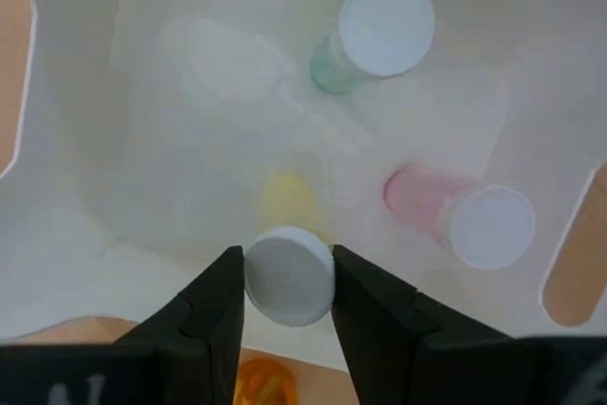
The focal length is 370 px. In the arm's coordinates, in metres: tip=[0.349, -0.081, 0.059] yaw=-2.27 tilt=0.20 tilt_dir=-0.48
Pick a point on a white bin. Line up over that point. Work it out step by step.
White bin: at (177, 108)
Where the gripper would land: (288, 264)
Gap right in the picture ≈ -0.048 m
Gap up in the picture ≈ 0.051 m
Picture right, in the arm's axes = (cos(yaw), sin(yaw)) = (cos(-2.27), sin(-2.27)) = (-0.644, -0.765)
Picture up, in the arm's axes = (-sin(yaw), cos(yaw)) = (0.765, -0.644)
Move = gap right × picture right + gap up × picture up = -0.048 × (-0.644, -0.765) + 0.051 × (0.765, -0.644) = (0.070, 0.004) m
New position = tip + move = (0.349, -0.081) + (0.070, 0.004) = (0.419, -0.077) m
Length of the move = √(0.070² + 0.004²) = 0.070 m
Lined up already (within 0.02 m)? 0.070 ≥ 0.02, so no
